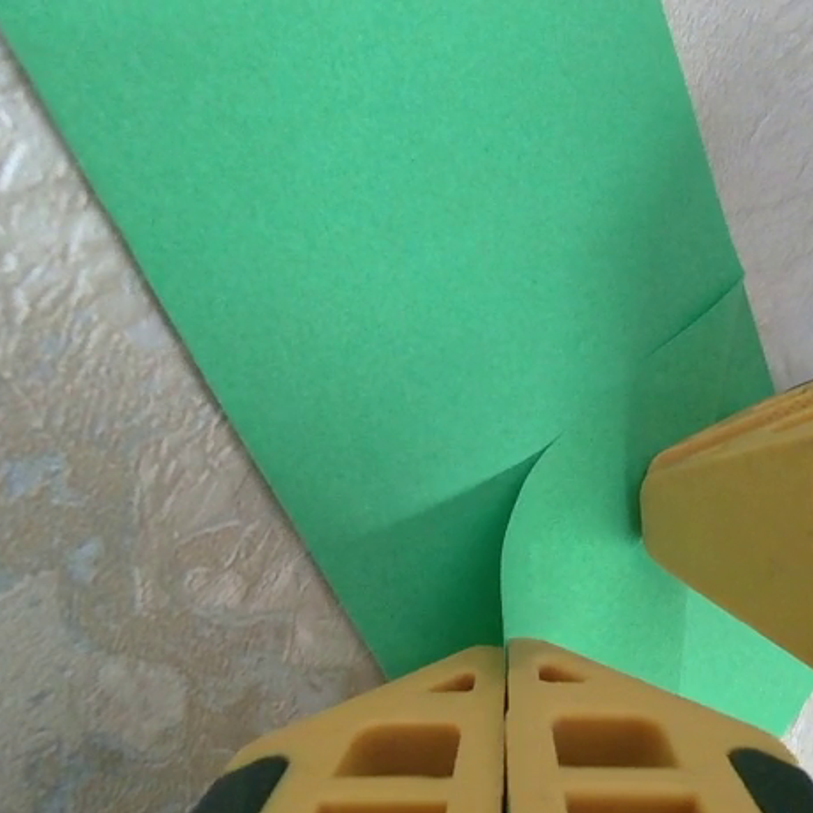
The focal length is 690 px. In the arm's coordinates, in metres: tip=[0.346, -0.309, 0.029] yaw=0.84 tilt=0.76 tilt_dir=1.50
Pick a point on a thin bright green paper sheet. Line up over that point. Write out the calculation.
Thin bright green paper sheet: pixel (419, 225)
Spot straight below the gripper: (462, 650)
Gap right in the picture: about -0.009 m
Gap up in the picture: about 0.061 m
Picture right, in the arm's axes = (cos(yaw), sin(yaw)) = (cos(0.84), sin(0.84)) = (0.667, 0.745)
Picture up, in the arm's axes = (-sin(yaw), cos(yaw)) = (-0.745, 0.667)
Move = gap right * picture right + gap up * picture up = -0.009 * (0.667, 0.745) + 0.061 * (-0.745, 0.667) = (-0.051, 0.034) m
Target = tip + move = (0.346, -0.309) + (-0.051, 0.034) = (0.295, -0.275) m
Length of the move = sqrt((-0.051)^2 + 0.034^2) = 0.061 m
Lined up already (within 0.02 m)? 0.061 >= 0.02, so no
